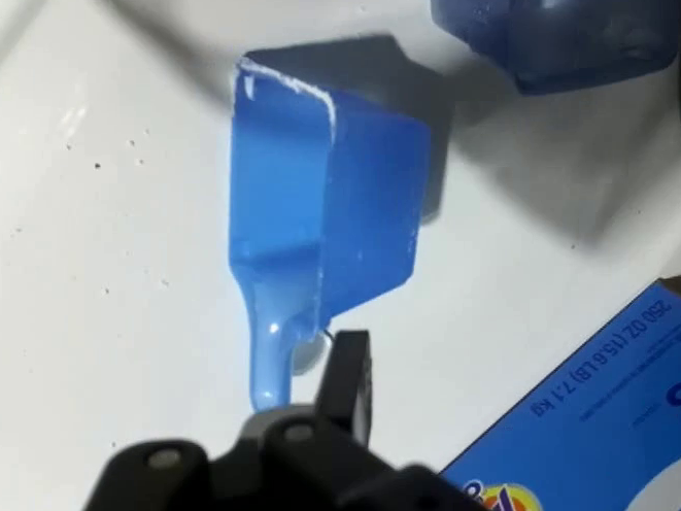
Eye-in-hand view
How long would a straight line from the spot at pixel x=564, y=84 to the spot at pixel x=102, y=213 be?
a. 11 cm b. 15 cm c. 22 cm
b. 15 cm
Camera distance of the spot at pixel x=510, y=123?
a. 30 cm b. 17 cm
a. 30 cm
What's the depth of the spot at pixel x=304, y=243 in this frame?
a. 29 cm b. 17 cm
a. 29 cm
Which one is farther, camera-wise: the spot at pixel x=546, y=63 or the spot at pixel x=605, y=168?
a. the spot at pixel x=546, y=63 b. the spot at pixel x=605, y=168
b. the spot at pixel x=605, y=168
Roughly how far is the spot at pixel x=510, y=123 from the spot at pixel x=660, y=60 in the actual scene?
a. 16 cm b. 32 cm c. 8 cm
c. 8 cm
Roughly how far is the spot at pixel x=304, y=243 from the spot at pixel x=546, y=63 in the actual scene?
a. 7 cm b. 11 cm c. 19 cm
b. 11 cm
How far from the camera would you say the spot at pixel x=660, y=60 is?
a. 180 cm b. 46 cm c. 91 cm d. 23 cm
d. 23 cm
